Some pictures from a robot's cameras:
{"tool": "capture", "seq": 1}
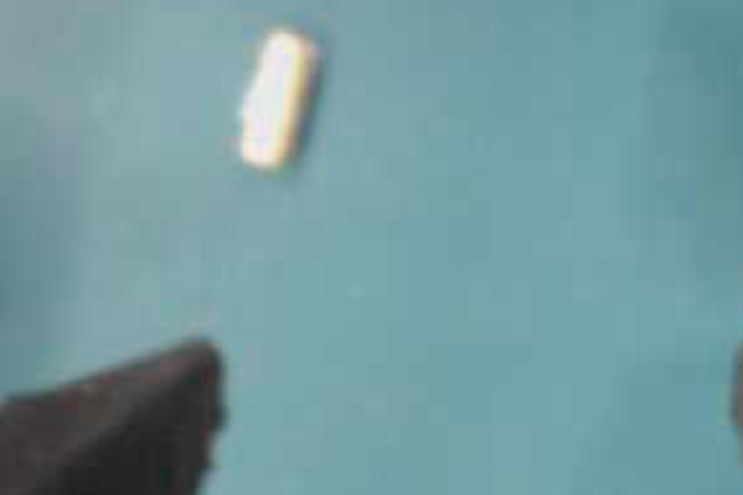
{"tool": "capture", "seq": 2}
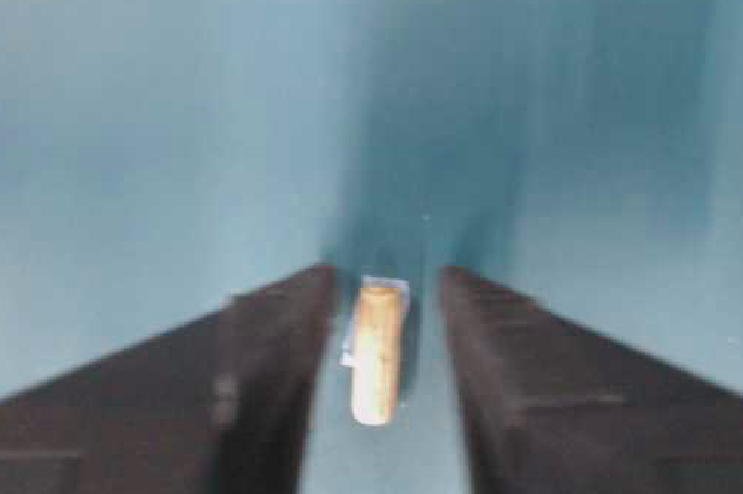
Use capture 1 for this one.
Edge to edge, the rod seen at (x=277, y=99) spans 1.5cm.
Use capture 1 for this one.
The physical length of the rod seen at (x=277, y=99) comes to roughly 2.9cm.
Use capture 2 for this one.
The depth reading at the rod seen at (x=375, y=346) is 17.8cm.
